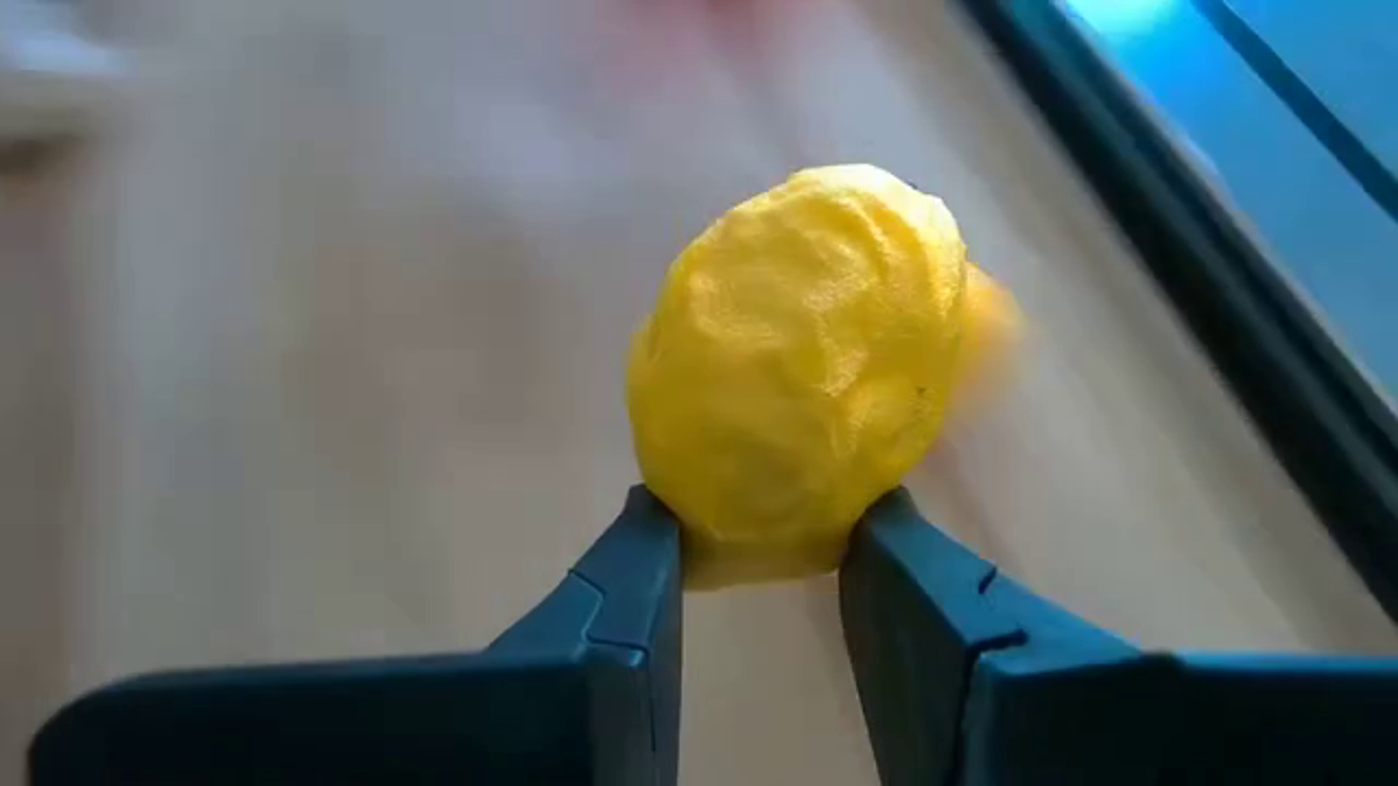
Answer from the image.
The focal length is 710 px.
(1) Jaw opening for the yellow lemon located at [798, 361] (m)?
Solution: About 0.058 m.
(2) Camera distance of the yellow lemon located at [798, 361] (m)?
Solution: About 0.088 m.
